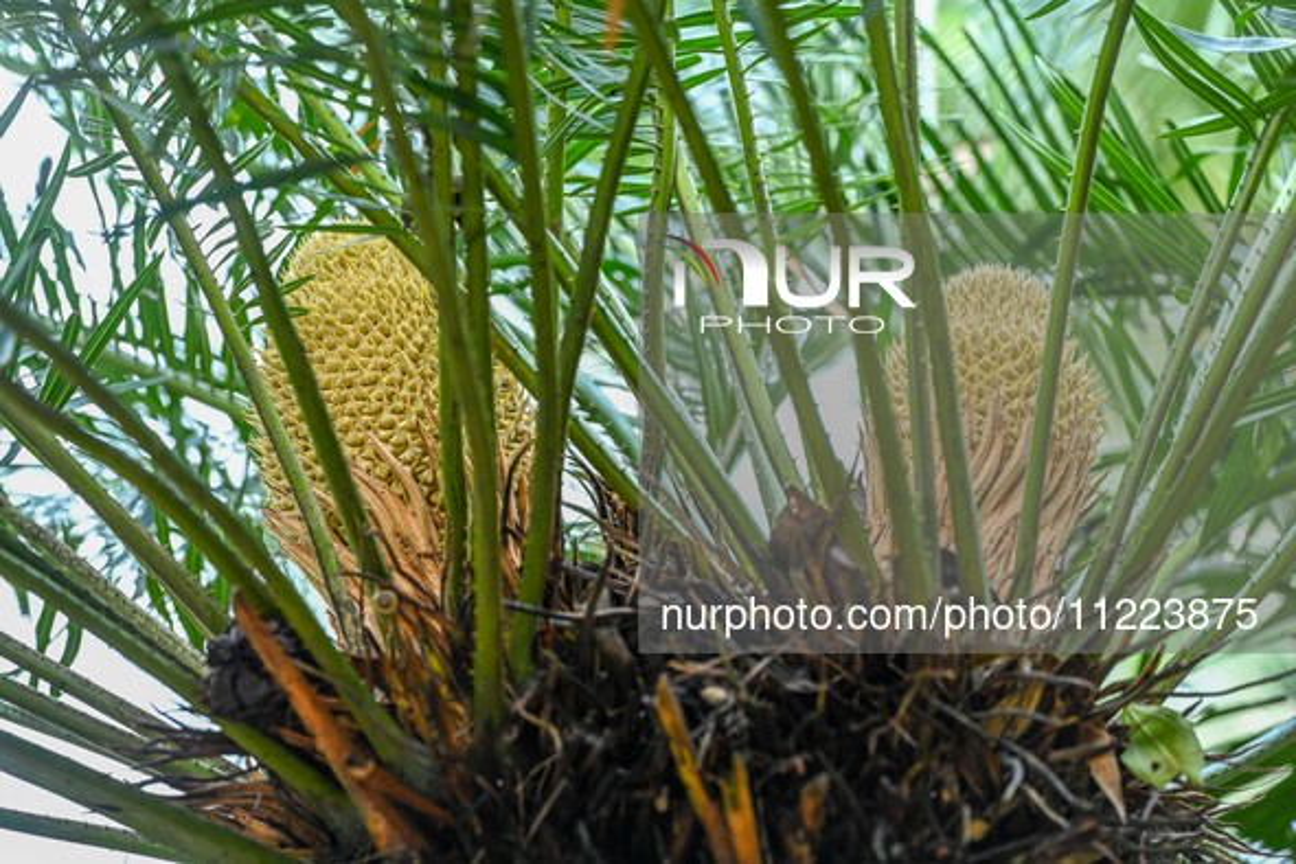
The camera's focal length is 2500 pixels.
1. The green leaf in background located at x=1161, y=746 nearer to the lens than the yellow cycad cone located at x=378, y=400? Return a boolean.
true
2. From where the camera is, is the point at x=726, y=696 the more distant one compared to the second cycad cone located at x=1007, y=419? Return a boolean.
false
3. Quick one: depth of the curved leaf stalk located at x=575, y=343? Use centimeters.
214.2 centimeters
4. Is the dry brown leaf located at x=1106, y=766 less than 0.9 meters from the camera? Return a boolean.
false
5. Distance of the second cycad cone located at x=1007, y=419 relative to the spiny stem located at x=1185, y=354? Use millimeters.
183 millimeters
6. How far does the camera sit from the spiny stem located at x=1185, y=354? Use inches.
95.6 inches
